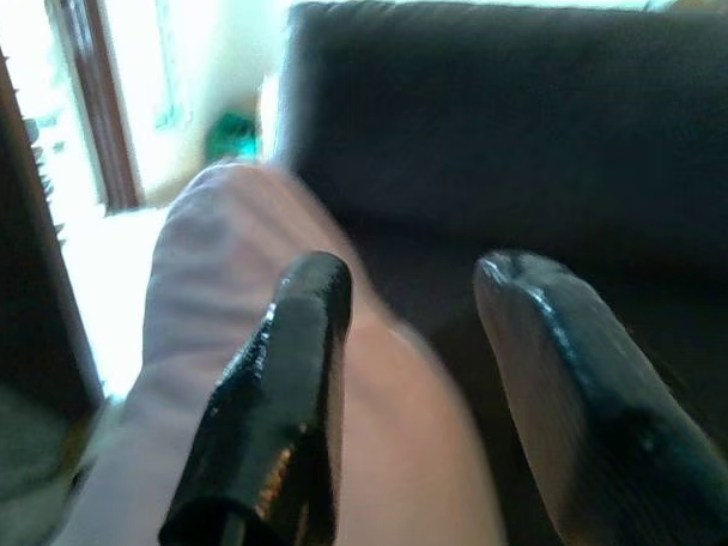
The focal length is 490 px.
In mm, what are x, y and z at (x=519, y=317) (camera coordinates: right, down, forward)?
(25, 7, 77)

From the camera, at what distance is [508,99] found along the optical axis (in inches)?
15.38

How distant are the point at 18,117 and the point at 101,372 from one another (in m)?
0.53

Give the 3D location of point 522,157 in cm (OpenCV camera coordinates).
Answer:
(13.1, -9.5, 39.5)

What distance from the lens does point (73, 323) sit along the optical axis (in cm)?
95.2

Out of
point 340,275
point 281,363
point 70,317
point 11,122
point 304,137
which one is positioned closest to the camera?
point 281,363

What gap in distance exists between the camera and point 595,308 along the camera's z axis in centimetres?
6.8

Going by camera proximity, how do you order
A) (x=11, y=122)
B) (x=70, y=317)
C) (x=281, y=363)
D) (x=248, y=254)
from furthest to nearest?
(x=70, y=317) > (x=11, y=122) > (x=248, y=254) > (x=281, y=363)

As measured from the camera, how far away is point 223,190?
0.826 ft

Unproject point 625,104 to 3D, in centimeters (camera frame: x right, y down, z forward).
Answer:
(20.2, -13.0, 36.7)

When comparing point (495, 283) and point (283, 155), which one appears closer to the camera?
point (495, 283)

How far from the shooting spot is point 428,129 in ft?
1.36

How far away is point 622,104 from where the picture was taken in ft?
1.21

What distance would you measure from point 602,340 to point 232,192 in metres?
0.22

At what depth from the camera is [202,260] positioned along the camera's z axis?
23.1cm

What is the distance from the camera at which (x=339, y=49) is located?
17.38 inches

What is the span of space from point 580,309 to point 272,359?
1.69 inches

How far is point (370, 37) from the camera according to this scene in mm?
431

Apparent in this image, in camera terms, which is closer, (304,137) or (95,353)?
(304,137)

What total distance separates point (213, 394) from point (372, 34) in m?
0.44

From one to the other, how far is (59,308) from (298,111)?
0.74m

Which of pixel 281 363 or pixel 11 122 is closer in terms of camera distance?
pixel 281 363

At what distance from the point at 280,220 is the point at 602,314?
0.660ft
